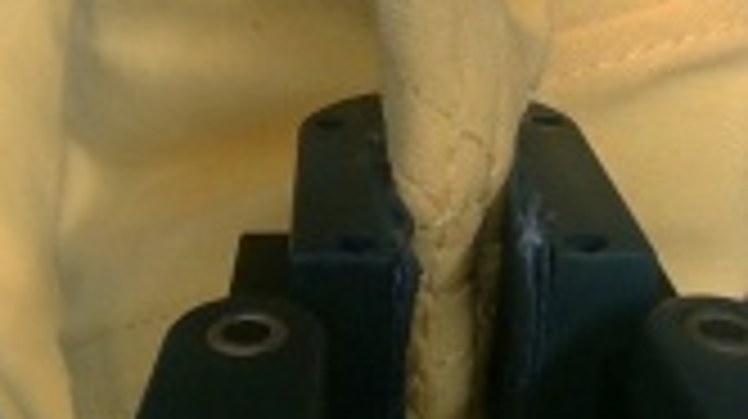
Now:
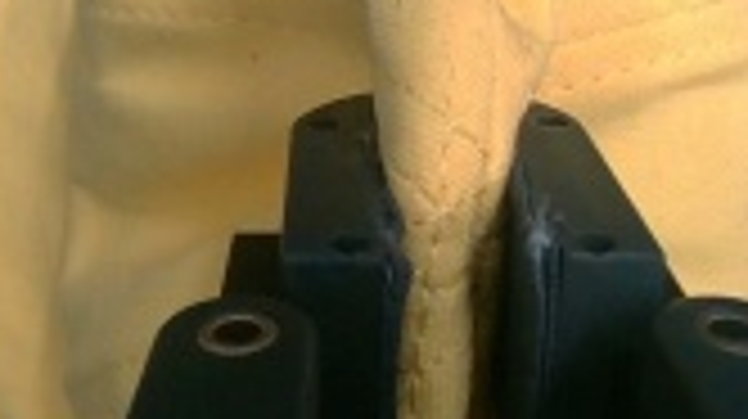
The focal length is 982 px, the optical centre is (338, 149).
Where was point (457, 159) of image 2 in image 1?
moved
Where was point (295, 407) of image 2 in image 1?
on the gripper
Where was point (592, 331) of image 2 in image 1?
on the gripper
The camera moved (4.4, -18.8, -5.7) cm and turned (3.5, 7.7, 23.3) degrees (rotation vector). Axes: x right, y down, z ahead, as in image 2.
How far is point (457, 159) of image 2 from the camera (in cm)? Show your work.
In image 1: it moved, so can't triangulate
Depth ~ 9.0 cm
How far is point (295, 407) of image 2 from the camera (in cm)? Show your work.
In image 1: it moves with the camera, so can't triangulate
Depth ~ 6.5 cm
